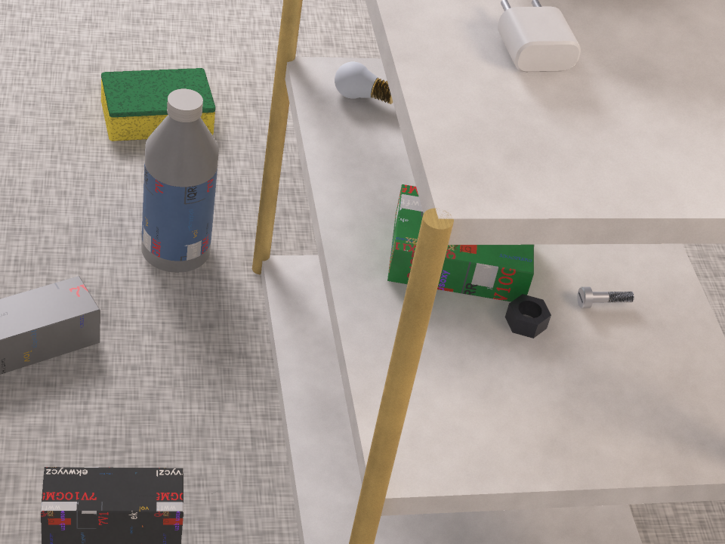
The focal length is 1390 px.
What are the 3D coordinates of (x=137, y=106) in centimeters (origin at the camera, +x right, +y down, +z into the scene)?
(-22.6, -16.5, 139.5)

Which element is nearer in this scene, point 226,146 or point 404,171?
point 404,171

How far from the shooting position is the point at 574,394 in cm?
91.3

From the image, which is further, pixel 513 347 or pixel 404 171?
pixel 404 171

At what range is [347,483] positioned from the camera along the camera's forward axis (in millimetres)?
1119

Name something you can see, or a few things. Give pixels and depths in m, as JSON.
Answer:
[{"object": "bolt", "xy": [601, 297], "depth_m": 0.969}, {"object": "bulb", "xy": [361, 83], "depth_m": 1.091}]

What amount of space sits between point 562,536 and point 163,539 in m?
0.352

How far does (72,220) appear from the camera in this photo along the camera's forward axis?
4.325ft

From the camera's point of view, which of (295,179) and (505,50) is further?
(295,179)

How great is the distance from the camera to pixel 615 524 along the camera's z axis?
1.126m

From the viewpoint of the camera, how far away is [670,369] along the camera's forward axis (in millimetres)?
942

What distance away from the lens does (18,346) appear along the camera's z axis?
3.805 ft

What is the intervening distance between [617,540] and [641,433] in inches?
9.67

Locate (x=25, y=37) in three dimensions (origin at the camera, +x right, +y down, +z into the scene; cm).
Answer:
(-36.6, -25.5, 151.4)

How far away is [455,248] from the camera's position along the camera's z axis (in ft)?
3.128

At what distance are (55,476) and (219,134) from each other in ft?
1.999

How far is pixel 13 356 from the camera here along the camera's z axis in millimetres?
1164

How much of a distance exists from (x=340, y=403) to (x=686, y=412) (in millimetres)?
350
